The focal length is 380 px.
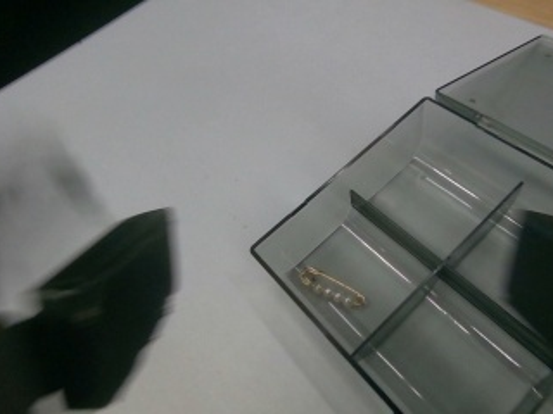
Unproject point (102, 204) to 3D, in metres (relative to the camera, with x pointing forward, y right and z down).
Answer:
(0.276, -0.123, -0.002)

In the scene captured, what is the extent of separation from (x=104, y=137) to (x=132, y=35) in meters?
0.137

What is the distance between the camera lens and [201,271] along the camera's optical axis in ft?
0.745

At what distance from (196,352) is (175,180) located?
12.1 centimetres

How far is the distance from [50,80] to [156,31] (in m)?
0.113

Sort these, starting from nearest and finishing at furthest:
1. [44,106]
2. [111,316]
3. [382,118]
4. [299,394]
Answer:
[111,316] < [299,394] < [382,118] < [44,106]

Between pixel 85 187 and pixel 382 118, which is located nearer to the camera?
pixel 382 118

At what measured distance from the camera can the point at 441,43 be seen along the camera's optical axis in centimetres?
27.2

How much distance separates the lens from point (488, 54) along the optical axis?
0.838ft

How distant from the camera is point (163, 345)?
21.0 centimetres

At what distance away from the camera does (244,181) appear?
0.253 meters

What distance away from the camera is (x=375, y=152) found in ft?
0.625

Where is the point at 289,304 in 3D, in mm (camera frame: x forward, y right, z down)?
(203, 7, 53)

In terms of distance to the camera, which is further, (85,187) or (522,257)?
(85,187)

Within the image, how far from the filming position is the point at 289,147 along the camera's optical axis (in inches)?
10.17

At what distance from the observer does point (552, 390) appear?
0.489 feet

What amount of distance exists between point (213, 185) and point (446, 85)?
174 millimetres
